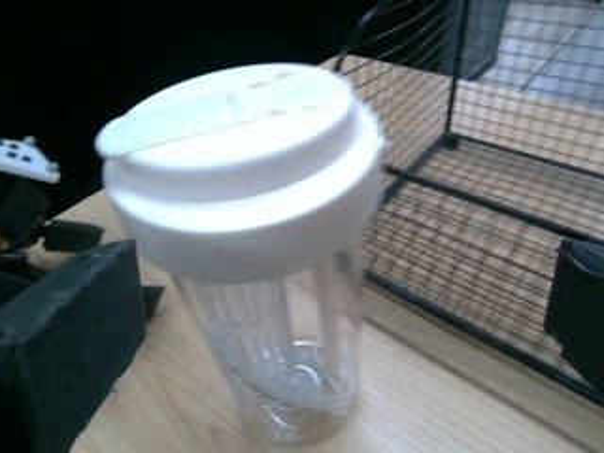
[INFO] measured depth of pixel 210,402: 24 cm.
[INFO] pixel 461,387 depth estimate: 23 cm.
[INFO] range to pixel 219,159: 10 cm.
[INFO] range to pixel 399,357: 25 cm.
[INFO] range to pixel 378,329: 26 cm.
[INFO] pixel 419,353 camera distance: 25 cm.
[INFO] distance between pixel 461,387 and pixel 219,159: 20 cm.
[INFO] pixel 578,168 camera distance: 35 cm.
